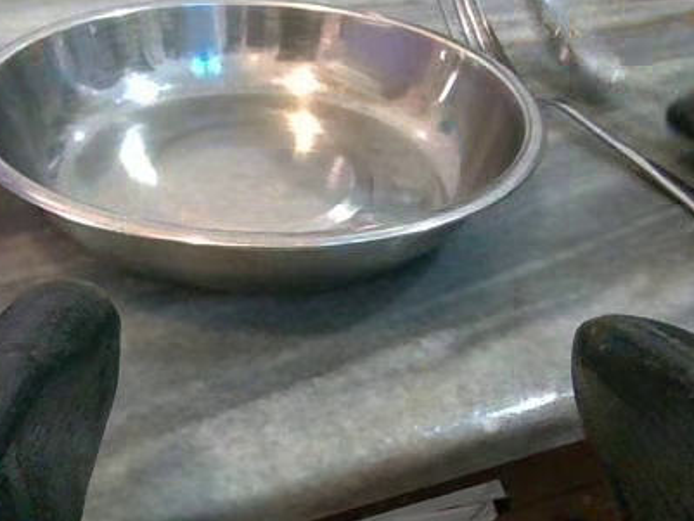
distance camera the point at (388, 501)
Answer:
14.5 centimetres
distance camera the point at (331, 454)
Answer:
13.8 centimetres
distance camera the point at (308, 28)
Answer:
25.0 centimetres
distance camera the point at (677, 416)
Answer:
7.8 centimetres
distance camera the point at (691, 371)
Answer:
8.0 centimetres
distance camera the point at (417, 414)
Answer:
14.8 centimetres
